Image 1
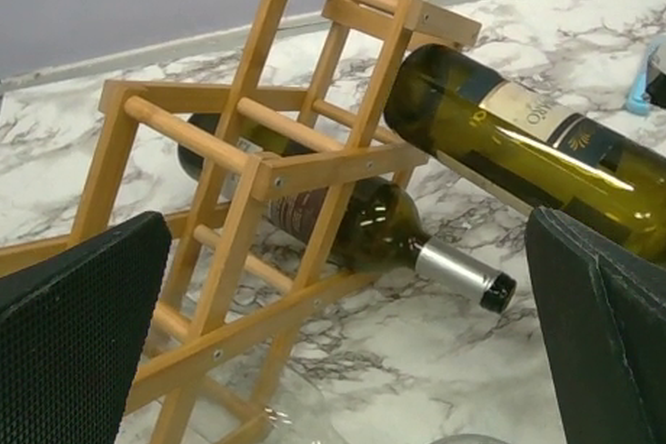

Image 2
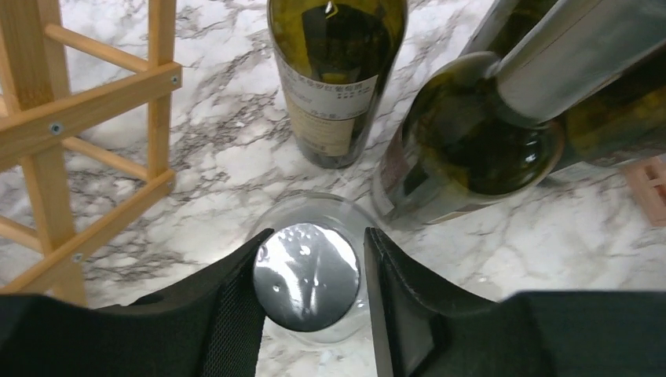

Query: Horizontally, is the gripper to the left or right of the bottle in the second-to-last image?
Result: left
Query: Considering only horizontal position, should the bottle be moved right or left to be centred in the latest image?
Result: left
